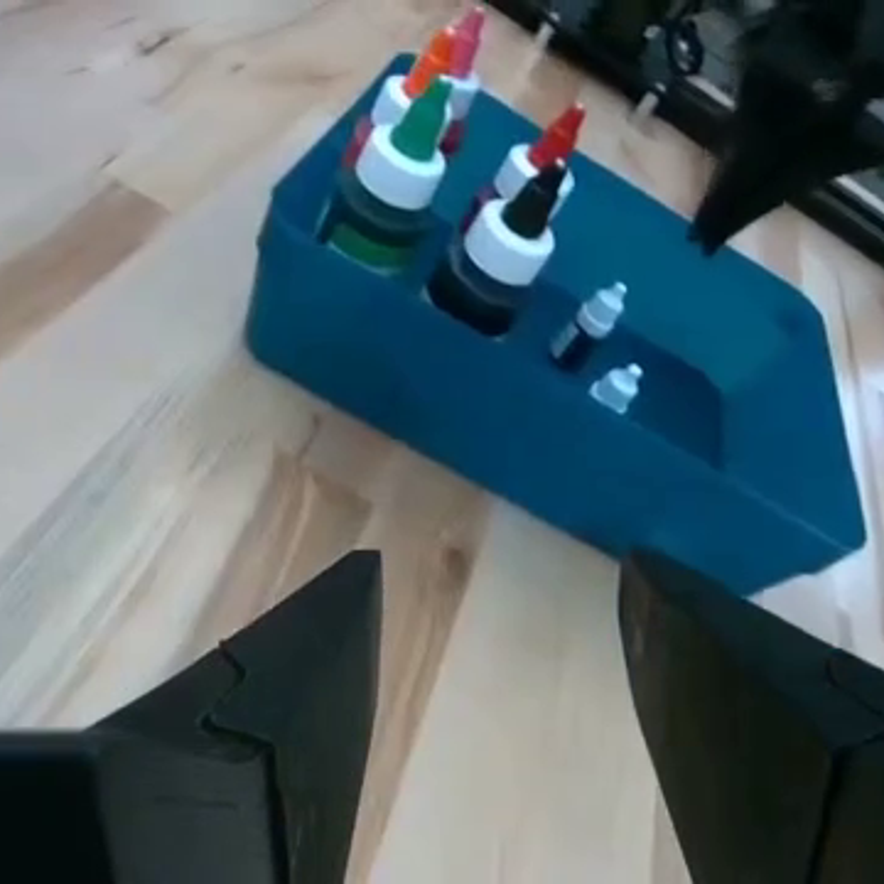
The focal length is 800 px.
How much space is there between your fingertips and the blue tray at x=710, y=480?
Approximately 19.5 centimeters.
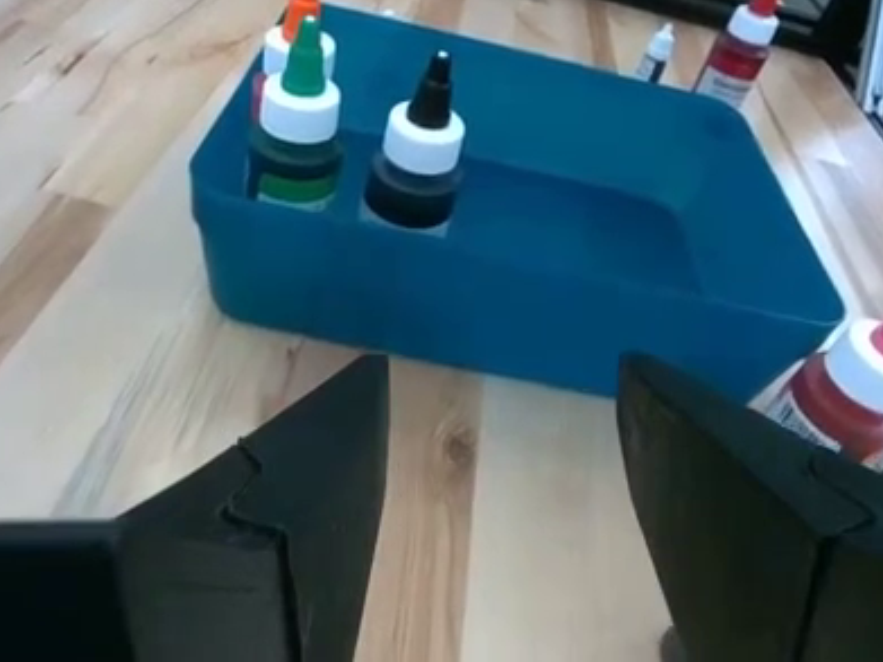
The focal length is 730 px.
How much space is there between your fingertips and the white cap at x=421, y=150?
Approximately 15.3 centimeters.
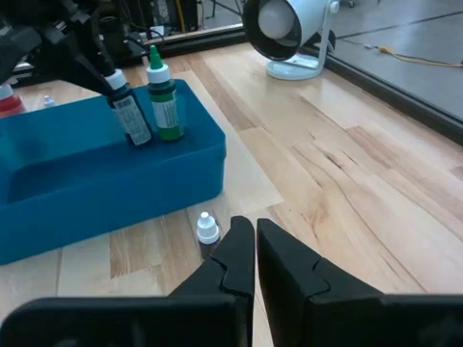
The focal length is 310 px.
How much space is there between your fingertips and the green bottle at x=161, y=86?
Approximately 30.7 centimeters.
